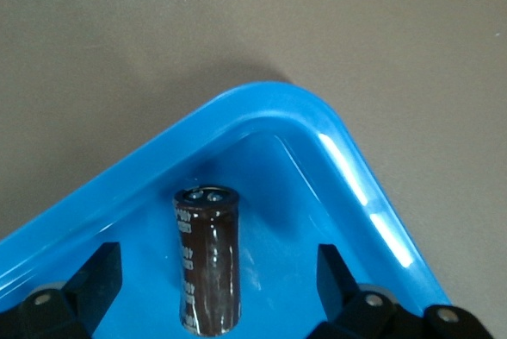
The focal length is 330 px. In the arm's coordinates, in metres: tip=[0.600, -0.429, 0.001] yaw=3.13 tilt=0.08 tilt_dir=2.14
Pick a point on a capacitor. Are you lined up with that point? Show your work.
Capacitor: pixel (207, 257)
Where the gripper would land: (219, 262)
Error right in the image ≈ -0.004 m
Error up in the image ≈ 0.015 m
Image right, in the arm's axes = (cos(yaw), sin(yaw)) = (cos(3.13), sin(3.13)) = (-1.000, 0.012)
Image up, in the arm's axes = (-sin(yaw), cos(yaw)) = (-0.012, -1.000)
Move = error right × image right + error up × image up = -0.004 × (-1.000, 0.012) + 0.015 × (-0.012, -1.000) = (0.004, -0.015) m
Goal = tip + move = (0.600, -0.429) + (0.004, -0.015) = (0.604, -0.444) m
Length of the move = √(0.004² + (-0.015)²) = 0.016 m
Lined up (within 0.02 m)? 0.016 < 0.02, so yes
